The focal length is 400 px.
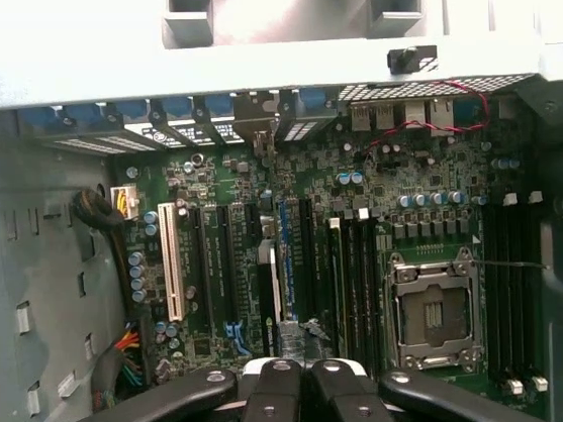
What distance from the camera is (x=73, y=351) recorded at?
8.68 inches

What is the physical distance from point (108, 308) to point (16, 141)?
133 millimetres

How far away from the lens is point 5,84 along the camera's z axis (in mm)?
142

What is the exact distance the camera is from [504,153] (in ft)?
1.016

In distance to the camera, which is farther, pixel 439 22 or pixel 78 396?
pixel 439 22

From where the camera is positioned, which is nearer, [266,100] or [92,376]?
[266,100]

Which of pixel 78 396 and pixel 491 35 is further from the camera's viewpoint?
pixel 78 396

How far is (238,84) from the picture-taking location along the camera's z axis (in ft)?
0.483

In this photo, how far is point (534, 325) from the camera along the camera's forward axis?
1.040 feet

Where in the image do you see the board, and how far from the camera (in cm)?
[362, 207], 30.2 cm

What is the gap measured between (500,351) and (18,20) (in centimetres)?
45.2

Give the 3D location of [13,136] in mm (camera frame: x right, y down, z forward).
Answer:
(-123, -34, 180)

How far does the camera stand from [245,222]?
0.984 feet

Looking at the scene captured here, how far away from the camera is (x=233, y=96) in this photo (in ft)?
0.601

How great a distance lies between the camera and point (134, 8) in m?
0.300

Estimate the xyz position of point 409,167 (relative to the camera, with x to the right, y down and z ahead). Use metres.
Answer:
(0.099, -0.034, 0.305)

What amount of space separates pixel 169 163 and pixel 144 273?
8.4 centimetres

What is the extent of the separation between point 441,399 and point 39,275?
188 millimetres
